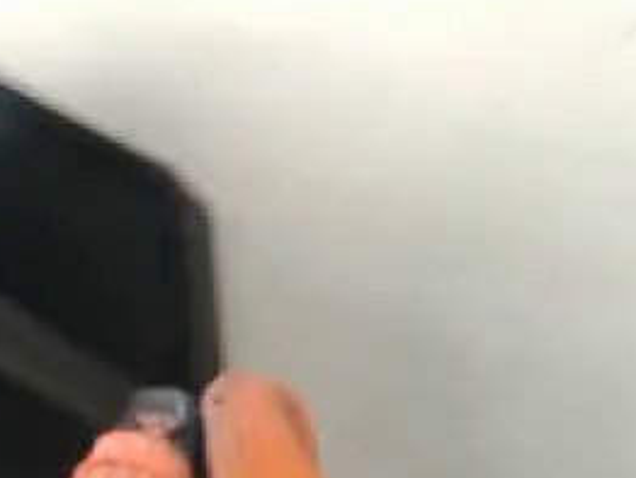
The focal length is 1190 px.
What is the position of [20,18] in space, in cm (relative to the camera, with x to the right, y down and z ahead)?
(-13.1, -9.7, 51.5)

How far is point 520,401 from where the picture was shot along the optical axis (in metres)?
0.379

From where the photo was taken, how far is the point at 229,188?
1.453 feet

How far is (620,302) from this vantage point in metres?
0.380

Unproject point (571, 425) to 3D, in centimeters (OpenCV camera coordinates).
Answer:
(7.5, 5.5, 37.2)

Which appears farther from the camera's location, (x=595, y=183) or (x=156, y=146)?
(x=156, y=146)

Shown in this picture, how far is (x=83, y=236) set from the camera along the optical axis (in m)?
0.428

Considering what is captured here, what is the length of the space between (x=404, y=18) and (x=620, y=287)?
130mm

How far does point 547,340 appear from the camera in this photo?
1.256 feet

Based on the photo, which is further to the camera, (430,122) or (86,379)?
(430,122)

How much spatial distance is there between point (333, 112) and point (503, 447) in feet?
0.446

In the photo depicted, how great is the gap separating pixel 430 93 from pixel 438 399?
110mm

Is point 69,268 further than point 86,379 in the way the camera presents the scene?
Yes

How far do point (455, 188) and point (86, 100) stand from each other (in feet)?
0.537

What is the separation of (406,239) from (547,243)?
0.153ft

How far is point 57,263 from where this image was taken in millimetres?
427

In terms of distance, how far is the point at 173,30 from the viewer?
481 mm

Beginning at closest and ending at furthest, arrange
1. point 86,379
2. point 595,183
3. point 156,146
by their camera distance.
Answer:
point 86,379
point 595,183
point 156,146

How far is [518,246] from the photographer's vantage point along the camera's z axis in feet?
1.304

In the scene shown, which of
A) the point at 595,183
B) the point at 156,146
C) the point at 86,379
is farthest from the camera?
the point at 156,146

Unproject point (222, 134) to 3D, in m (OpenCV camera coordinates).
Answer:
(-0.036, -0.040, 0.453)

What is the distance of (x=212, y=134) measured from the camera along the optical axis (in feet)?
1.492

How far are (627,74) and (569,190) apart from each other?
4.5 centimetres
